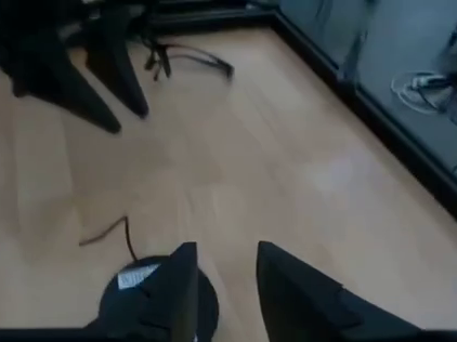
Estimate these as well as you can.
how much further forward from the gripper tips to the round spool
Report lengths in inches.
2.8 in
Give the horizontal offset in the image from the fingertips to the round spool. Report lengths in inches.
0.1 in to the left
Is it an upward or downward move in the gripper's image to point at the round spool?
down
